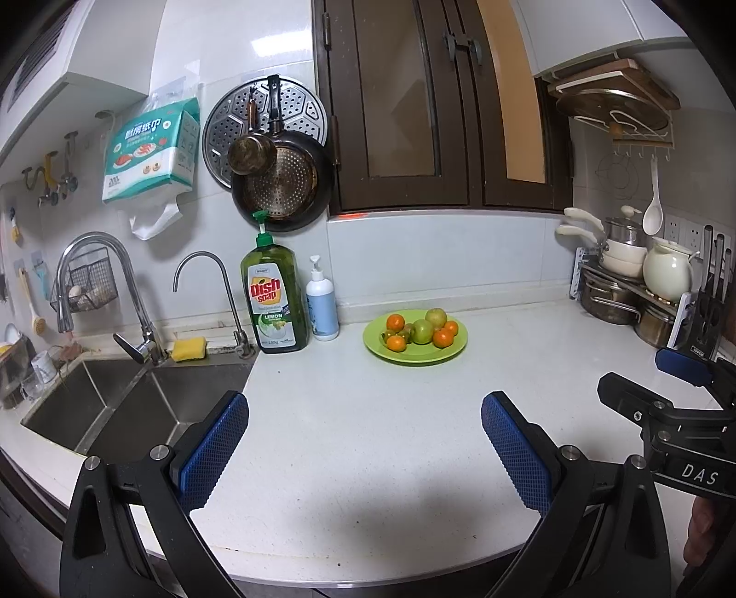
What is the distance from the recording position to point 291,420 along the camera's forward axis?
15.81 inches

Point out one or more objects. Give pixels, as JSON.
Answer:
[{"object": "steel double sink", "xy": [115, 405]}]

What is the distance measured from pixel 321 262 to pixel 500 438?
59.6cm

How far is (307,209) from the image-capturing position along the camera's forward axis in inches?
21.96

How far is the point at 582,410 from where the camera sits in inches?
13.19

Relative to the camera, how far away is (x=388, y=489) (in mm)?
284

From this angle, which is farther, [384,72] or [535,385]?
[384,72]

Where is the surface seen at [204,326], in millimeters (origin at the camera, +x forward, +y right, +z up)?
(670, -428, -39)

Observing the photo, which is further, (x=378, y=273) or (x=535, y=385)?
(x=378, y=273)

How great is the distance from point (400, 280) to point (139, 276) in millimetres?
722

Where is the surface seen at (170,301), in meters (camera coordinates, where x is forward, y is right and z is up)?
(0.641, -0.530, 0.030)

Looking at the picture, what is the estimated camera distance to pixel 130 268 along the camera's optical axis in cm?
50.8

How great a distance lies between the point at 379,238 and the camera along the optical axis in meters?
0.632

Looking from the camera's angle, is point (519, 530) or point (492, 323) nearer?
point (519, 530)

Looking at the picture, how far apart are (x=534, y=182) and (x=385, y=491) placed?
2.773ft

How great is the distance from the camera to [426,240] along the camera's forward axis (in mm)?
641

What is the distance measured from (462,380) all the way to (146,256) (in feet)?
2.659

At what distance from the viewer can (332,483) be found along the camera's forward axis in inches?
11.64
